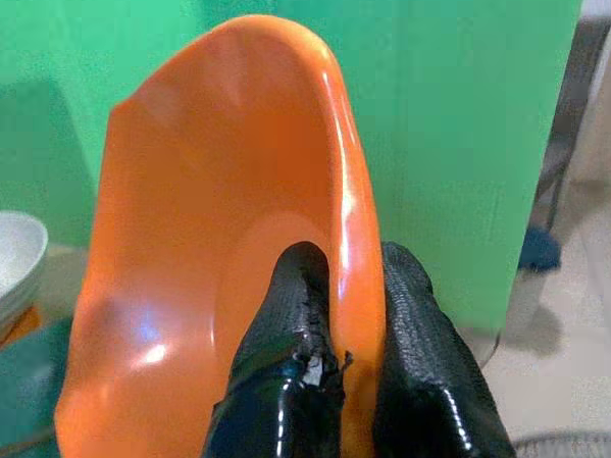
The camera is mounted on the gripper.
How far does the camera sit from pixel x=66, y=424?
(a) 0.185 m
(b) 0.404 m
a
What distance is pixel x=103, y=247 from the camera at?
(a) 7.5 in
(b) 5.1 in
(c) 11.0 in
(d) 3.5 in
a
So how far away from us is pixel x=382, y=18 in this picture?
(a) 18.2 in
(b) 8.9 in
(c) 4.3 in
b
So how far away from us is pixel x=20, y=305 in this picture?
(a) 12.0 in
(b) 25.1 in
a
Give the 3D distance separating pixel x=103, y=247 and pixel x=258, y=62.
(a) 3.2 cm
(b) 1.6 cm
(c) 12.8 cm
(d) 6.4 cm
c
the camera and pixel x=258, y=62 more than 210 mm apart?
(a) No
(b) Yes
a
